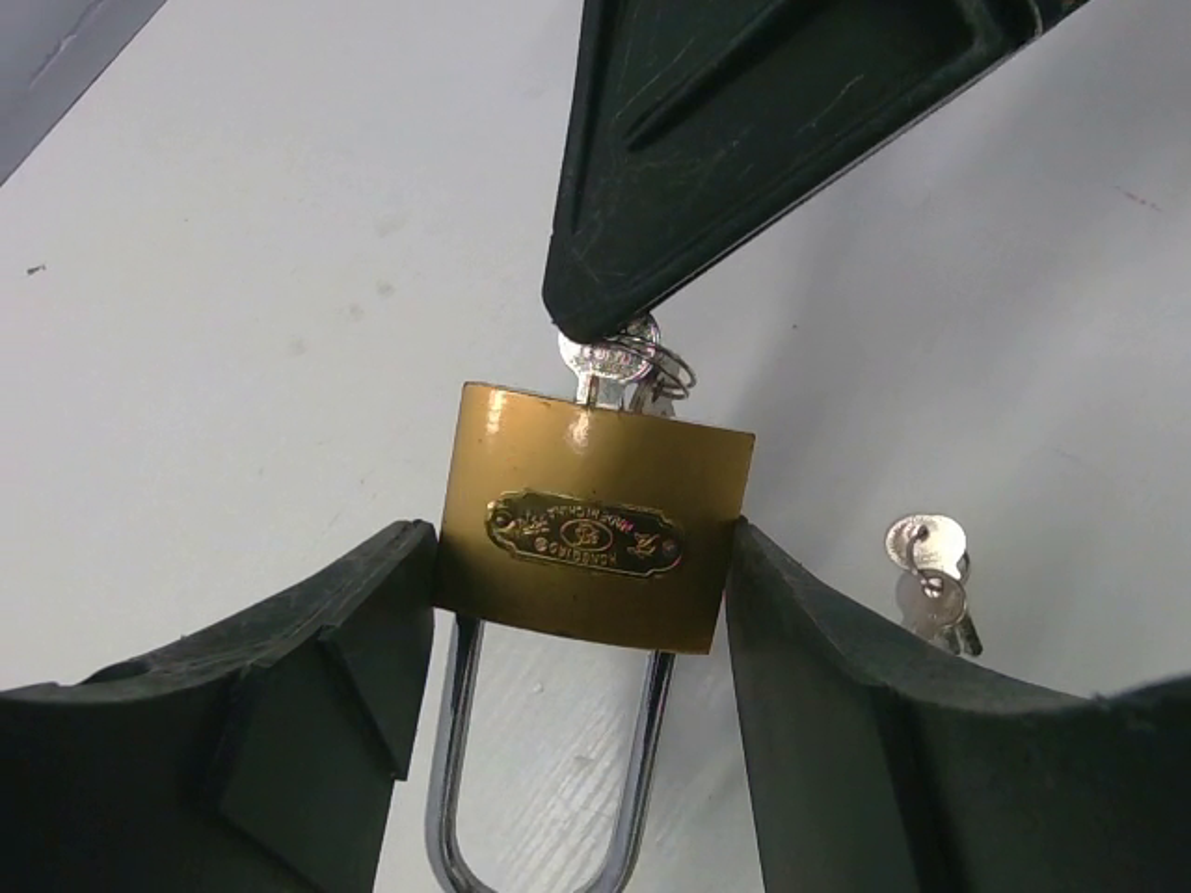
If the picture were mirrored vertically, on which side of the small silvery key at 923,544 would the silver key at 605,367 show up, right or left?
left
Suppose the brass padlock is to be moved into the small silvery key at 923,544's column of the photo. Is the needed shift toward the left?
no
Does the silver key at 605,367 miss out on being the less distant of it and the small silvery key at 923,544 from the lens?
no
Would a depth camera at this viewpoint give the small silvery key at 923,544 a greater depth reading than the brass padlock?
yes
